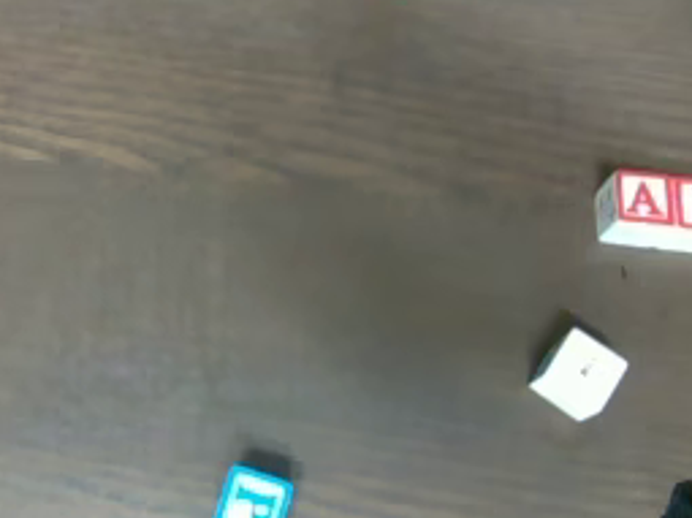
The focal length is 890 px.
Prompt: Is the block at pixel (579, 372) narrow enough relative to a 0.06 metres gripper opening?
Response: Yep

Prompt: To sit in the horizontal centre of the image, should the block at pixel (579, 372) move right or left?
Response: Left

